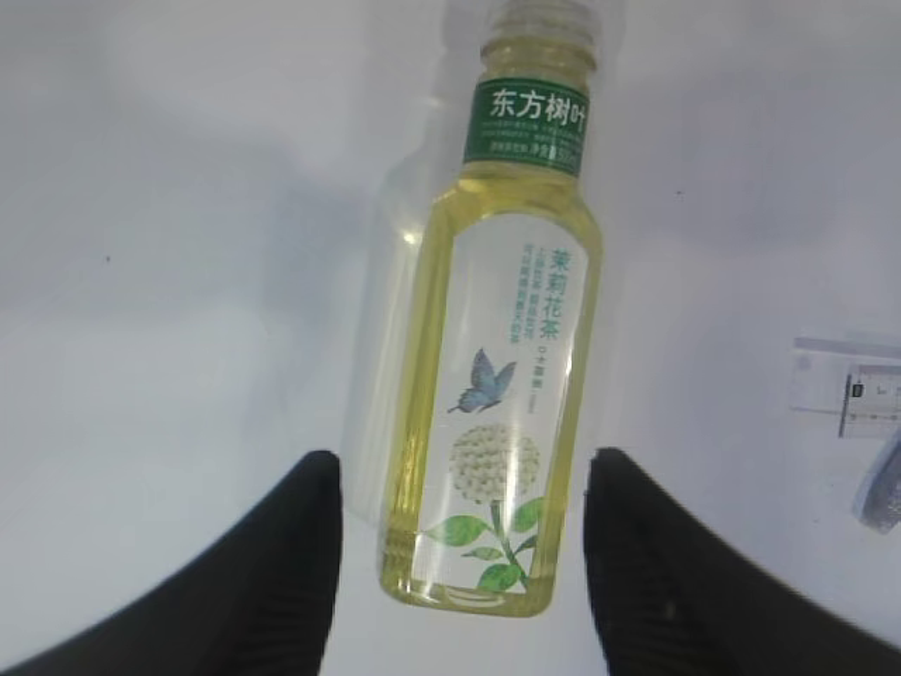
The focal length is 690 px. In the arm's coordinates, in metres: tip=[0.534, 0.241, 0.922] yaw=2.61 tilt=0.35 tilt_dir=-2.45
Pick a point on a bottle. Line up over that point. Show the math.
Bottle: pixel (508, 271)
Where the gripper would land: (421, 402)
Offset right in the image ≈ 0.027 m
Offset up in the image ≈ 0.041 m
Image right, in the arm's axes = (cos(yaw), sin(yaw)) = (cos(2.61), sin(2.61)) = (-0.862, 0.507)
Image up, in the arm's axes = (-sin(yaw), cos(yaw)) = (-0.507, -0.862)
Move = offset right × image right + offset up × image up = 0.027 × (-0.862, 0.507) + 0.041 × (-0.507, -0.862) = (-0.044, -0.022) m
Target = tip + move = (0.534, 0.241) + (-0.044, -0.022) = (0.490, 0.219) m
Length of the move = √((-0.044)² + (-0.022)²) = 0.049 m
Already lined up (within 0.02 m)? 0.049 ≥ 0.02, so no
